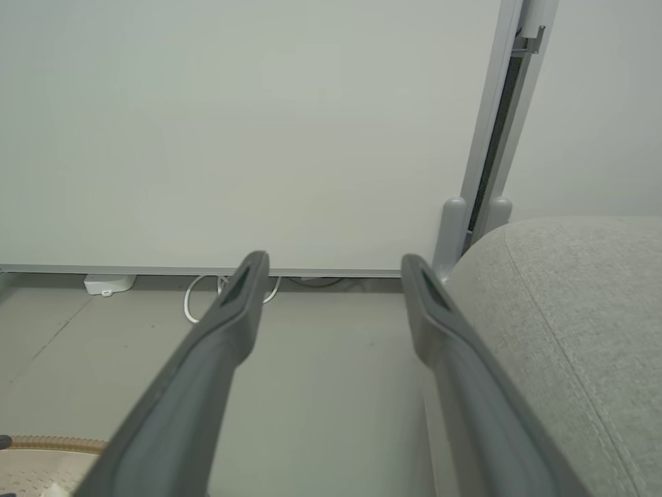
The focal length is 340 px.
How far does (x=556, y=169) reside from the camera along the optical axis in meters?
0.55

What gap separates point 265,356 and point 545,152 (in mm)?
590

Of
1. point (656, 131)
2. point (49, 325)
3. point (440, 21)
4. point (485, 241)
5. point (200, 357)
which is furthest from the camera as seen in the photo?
point (49, 325)

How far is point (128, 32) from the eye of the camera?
46.1 cm

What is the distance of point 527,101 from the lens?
0.49 metres

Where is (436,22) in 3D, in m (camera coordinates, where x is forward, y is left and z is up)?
(0.443, -0.143, 0.306)

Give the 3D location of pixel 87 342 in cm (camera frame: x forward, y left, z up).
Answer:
(63.2, 45.7, -17.7)

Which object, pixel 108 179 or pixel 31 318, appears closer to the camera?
pixel 108 179

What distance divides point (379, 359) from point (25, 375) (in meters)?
0.61

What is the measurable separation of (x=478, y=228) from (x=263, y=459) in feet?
1.71

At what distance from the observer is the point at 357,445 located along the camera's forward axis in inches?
18.84

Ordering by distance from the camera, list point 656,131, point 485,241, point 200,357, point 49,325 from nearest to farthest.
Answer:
point 200,357, point 485,241, point 656,131, point 49,325

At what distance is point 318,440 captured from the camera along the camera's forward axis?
0.49 metres

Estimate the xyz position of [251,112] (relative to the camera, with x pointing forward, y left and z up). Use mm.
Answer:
(518, 122, 209)

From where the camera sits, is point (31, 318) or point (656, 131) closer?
point (656, 131)

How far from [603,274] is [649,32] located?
445 millimetres

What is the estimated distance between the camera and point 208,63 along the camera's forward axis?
0.48m

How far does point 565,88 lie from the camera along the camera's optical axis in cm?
48.0

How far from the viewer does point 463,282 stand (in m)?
0.33

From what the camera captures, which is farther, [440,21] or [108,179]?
[108,179]

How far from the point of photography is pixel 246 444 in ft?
1.58

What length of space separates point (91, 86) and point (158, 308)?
0.42m

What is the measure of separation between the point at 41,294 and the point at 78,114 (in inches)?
17.75
